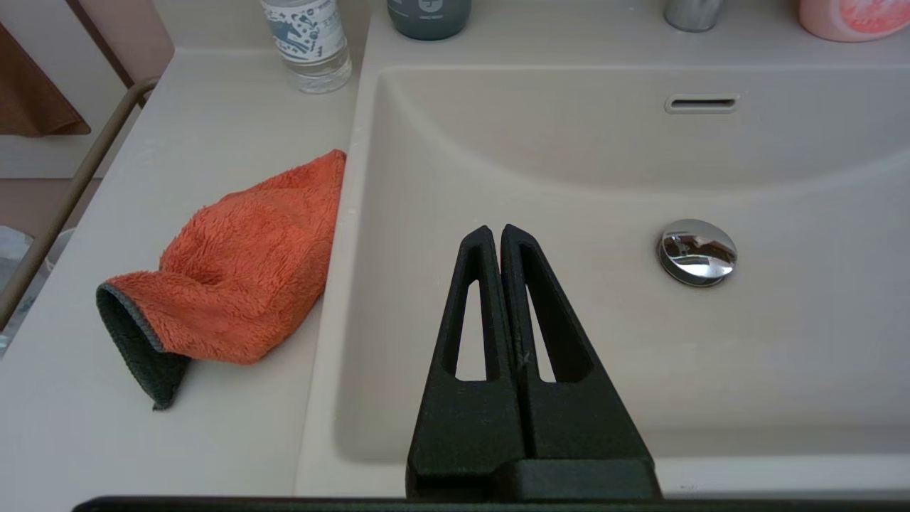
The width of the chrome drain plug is 6.7 cm.
